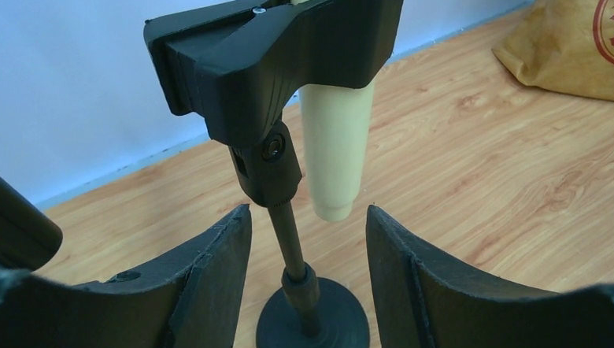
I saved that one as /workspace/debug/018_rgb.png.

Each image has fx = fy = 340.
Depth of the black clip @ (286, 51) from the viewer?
Approximately 4 inches.

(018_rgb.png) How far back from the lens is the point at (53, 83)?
It's roughly 15 inches from the lens.

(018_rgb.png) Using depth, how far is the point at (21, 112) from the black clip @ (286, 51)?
Looks like 18 inches.

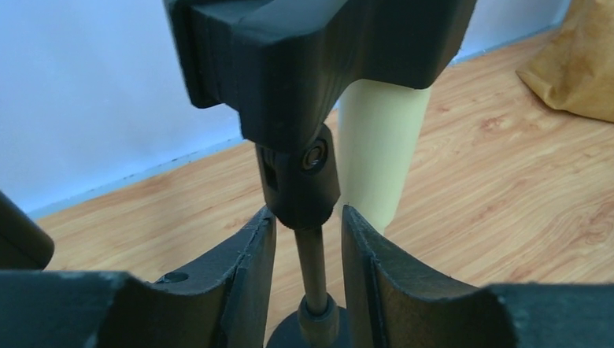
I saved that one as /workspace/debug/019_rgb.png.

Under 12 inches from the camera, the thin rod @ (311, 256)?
Yes

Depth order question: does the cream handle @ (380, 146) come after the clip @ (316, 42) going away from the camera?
Yes

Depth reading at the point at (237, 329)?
I'd estimate 3 inches.

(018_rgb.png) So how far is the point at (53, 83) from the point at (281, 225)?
My estimate is 15 inches.

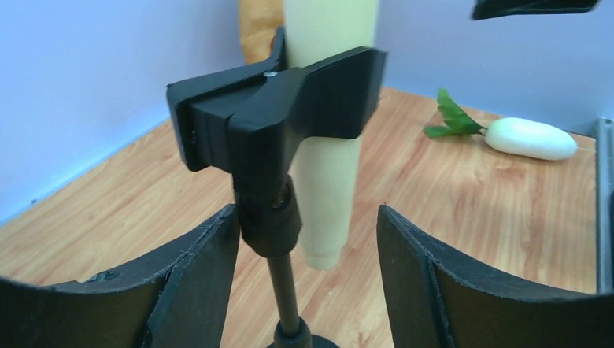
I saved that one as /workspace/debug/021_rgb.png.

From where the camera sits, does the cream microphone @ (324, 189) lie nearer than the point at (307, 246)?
Yes

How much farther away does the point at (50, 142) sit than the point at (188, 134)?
Close to 17 inches.

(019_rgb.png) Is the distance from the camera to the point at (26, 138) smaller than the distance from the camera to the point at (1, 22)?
No

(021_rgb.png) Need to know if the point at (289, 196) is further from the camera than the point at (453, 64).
No

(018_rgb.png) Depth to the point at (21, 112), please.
16 inches.

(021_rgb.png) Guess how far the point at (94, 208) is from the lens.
Somewhere near 20 inches.

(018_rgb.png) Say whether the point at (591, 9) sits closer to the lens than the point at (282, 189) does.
No

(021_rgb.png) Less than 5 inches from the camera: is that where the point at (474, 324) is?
Yes

